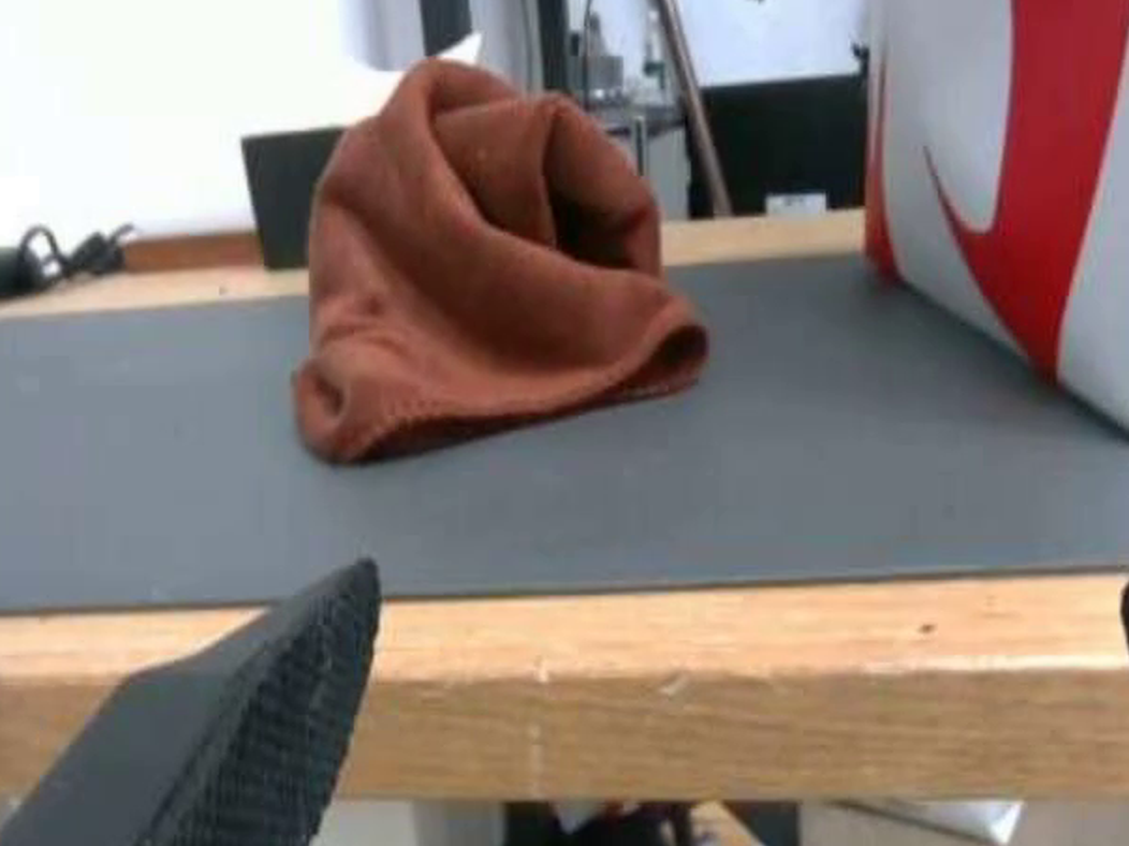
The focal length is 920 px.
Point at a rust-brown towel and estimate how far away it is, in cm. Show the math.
Location: (491, 294)
Edges: (311, 281), (653, 203)
Size in the image = √((653 − 311)² + (281 − 203)²) = 351 px
Actual size ≈ 12.5 cm
Depth = focal length × actual size ÷ size in the image = 920 × 12.5 ÷ 351 = 32.8 cm
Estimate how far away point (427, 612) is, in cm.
19.9
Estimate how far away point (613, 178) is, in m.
0.33
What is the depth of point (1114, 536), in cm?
20.2
